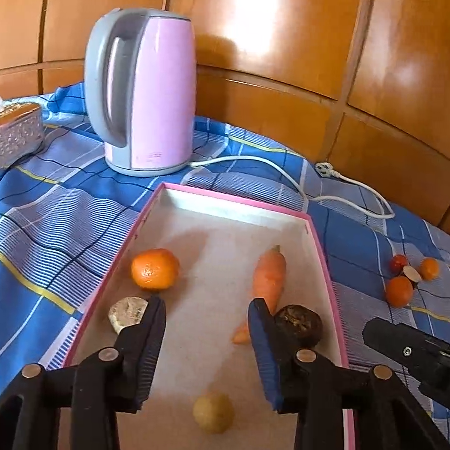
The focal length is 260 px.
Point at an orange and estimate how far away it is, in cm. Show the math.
Position in the image: (154, 268)
Edge pixels: (130, 269), (178, 269)
Apparent size = 178 - 130 = 48 px
Actual size ≈ 3.8 cm
Depth = focal length * actual size / apparent size = 260 * 3.8 / 48 = 20.6 cm
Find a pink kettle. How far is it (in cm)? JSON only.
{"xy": [139, 61], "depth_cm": 26.5}
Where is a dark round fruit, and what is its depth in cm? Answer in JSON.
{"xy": [299, 322], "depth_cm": 18.8}
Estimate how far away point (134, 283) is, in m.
0.21
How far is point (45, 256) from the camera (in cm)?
22.4
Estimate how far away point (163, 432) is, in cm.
13.0
